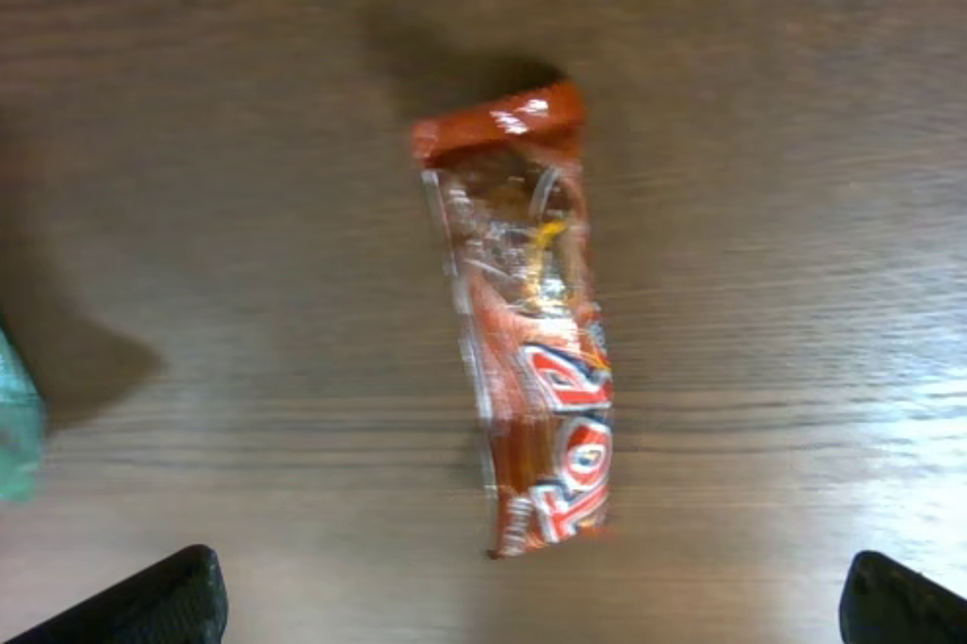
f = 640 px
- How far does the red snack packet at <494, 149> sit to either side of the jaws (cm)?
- Left: 1.0 cm.
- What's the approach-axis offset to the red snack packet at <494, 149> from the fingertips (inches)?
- 4.2 in.
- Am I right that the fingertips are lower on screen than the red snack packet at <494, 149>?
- Yes.
